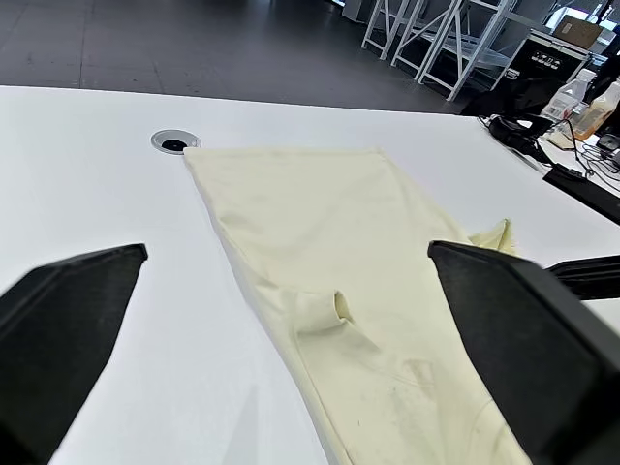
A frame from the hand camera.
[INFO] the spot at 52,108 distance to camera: 14.5in.
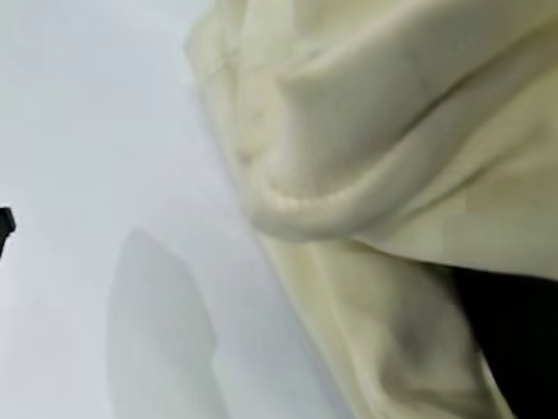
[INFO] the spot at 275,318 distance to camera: 4.5in.
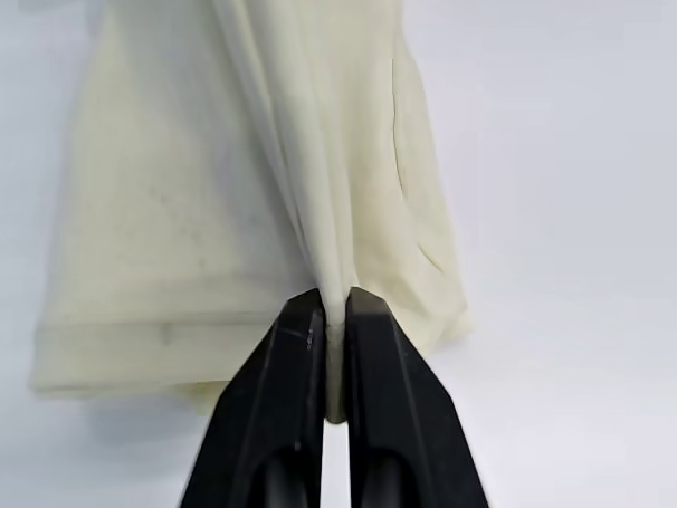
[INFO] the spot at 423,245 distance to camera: 5.6in.
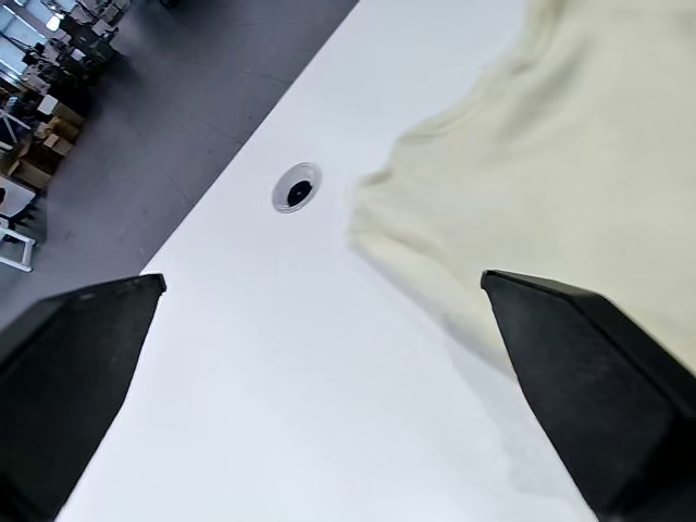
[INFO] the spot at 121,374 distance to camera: 3.2in.
